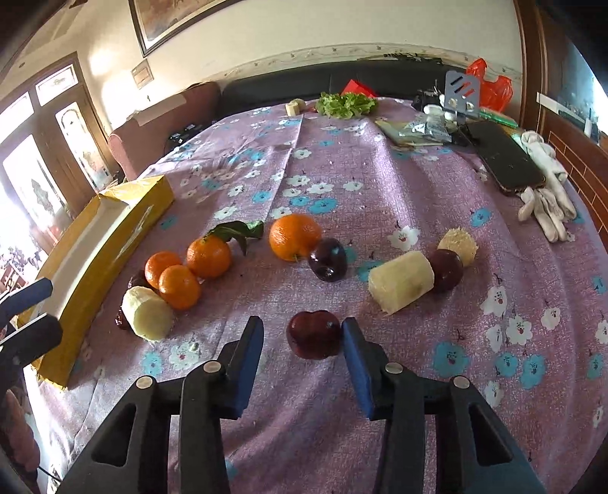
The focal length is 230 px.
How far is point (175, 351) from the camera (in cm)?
14.4
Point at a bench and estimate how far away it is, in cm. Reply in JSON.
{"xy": [279, 89], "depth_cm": 119.1}
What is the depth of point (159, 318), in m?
0.142
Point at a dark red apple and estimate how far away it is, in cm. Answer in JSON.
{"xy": [313, 334], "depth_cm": 11.6}
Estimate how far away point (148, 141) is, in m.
1.046
